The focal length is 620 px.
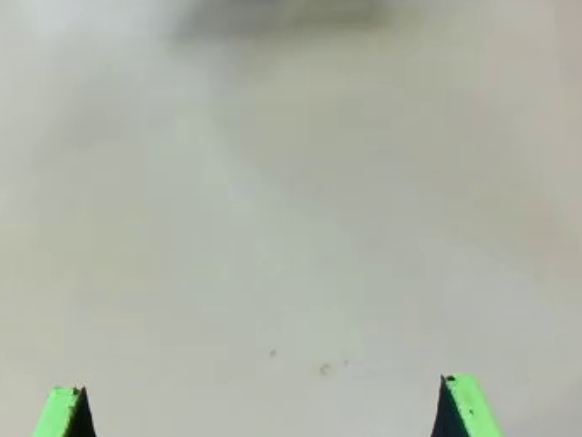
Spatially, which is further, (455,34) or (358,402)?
(455,34)

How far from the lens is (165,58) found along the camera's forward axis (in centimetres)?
44.6

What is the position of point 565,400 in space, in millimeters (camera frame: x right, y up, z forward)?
(108, -69, 219)

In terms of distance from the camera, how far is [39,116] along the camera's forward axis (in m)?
0.462

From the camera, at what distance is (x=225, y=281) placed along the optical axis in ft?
1.003

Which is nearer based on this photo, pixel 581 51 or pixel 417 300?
pixel 417 300

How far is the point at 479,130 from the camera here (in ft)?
1.017

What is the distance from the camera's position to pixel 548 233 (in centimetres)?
26.3

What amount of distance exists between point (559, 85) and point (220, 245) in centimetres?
20.2

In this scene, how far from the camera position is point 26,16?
60.2 centimetres

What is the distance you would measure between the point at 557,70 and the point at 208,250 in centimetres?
21.6

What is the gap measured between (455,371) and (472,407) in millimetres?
125

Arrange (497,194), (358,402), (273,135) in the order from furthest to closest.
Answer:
1. (273,135)
2. (497,194)
3. (358,402)

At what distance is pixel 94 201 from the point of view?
1.233 feet

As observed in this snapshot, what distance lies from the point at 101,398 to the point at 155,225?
0.342 ft

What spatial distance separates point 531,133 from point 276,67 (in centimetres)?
17.2

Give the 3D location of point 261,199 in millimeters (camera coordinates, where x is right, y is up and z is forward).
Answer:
(-16, 10, 330)

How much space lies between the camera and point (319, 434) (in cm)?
24.4

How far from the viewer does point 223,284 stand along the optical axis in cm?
30.5

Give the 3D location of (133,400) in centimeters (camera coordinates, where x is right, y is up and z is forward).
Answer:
(-7.4, -8.7, 28.1)

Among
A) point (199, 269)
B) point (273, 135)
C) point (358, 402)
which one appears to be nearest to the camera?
point (358, 402)

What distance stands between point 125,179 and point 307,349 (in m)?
0.175
